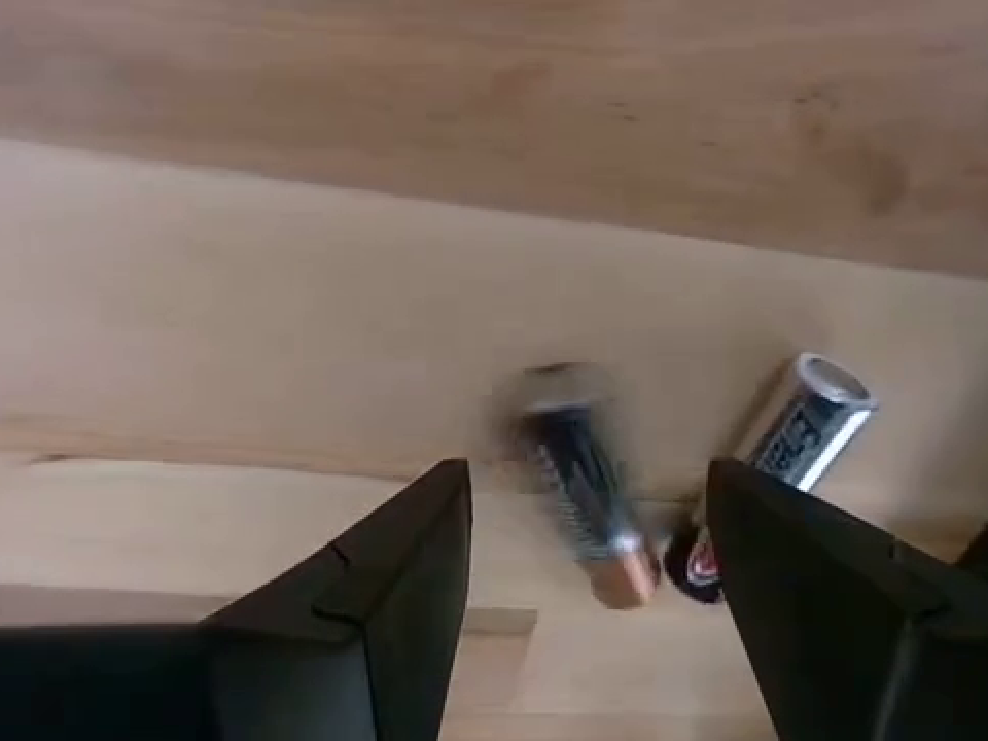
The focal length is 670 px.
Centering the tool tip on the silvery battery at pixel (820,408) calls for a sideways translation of 3.5 cm to the right.
